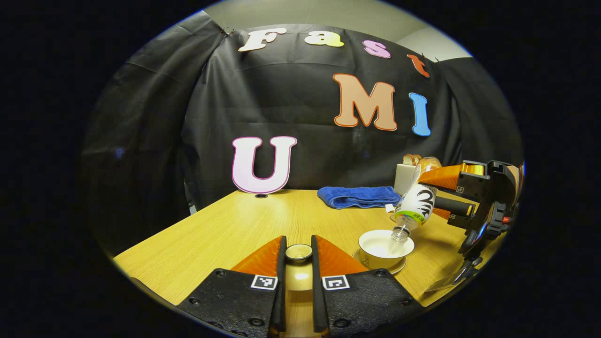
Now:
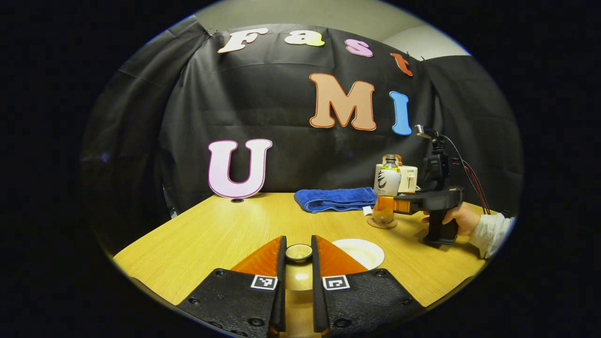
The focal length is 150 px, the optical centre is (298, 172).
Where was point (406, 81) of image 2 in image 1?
[424, 82]
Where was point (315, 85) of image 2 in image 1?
[338, 85]
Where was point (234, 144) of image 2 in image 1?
[258, 141]
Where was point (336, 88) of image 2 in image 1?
[359, 88]
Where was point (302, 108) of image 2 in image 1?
[326, 107]
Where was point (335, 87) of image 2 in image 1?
[358, 87]
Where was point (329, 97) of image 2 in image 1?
[352, 97]
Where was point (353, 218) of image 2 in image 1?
[377, 214]
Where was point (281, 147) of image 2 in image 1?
[306, 144]
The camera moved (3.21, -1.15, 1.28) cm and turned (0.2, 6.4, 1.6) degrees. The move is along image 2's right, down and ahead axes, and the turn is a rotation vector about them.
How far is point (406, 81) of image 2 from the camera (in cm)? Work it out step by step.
In image 1: (424, 82)
Lens distortion: too large to triangulate
Depth by eye ≈ 59.8 cm
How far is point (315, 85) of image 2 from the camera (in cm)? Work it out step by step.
In image 1: (338, 85)
Lens distortion: too large to triangulate
Depth by eye ≈ 59.4 cm
